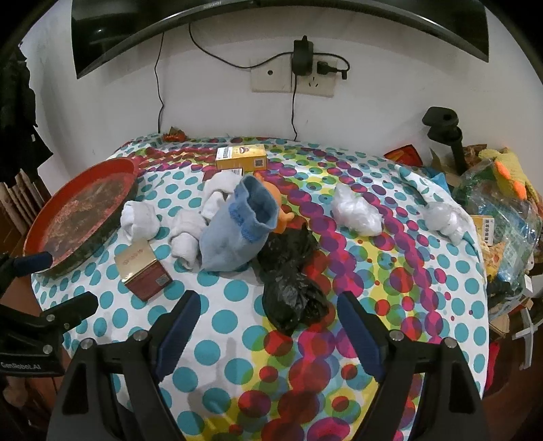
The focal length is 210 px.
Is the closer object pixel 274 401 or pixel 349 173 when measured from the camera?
pixel 274 401

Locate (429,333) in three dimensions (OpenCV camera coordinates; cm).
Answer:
(17.0, 10.5, 15.0)

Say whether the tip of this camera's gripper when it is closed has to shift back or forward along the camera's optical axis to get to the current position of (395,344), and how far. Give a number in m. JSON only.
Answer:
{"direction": "back", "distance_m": 0.067}

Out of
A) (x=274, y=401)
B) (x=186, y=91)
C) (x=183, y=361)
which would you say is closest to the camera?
(x=274, y=401)

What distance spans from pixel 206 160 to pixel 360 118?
328mm

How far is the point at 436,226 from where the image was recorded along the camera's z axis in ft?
0.754

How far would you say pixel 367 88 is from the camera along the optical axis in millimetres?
299

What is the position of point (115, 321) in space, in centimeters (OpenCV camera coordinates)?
(-16.9, 9.8, 17.2)

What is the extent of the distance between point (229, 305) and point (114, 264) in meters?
0.174

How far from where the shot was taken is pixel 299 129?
0.412 meters

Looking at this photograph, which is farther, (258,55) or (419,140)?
(419,140)

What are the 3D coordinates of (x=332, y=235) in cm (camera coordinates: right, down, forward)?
(7.9, 0.2, 24.8)

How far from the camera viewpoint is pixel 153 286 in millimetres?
190

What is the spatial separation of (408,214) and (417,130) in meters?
0.224

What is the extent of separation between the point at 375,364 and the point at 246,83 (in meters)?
0.483

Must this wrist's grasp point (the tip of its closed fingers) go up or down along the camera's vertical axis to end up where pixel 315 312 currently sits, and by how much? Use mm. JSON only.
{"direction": "down", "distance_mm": 25}

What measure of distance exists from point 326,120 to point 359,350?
429 mm

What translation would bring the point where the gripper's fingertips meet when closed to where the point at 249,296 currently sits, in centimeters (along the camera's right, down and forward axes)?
(-1.9, 2.5, 7.0)

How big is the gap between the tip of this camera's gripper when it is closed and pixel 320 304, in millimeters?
49

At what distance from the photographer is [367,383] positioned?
0.430ft

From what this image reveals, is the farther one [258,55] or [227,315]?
[258,55]

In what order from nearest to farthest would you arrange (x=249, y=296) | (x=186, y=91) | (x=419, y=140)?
(x=249, y=296) → (x=419, y=140) → (x=186, y=91)

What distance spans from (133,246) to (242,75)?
15.44 inches

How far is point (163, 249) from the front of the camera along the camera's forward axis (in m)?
0.240

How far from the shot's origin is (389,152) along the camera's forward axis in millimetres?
383

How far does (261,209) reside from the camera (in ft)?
0.612

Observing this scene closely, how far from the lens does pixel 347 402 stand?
4.81 inches
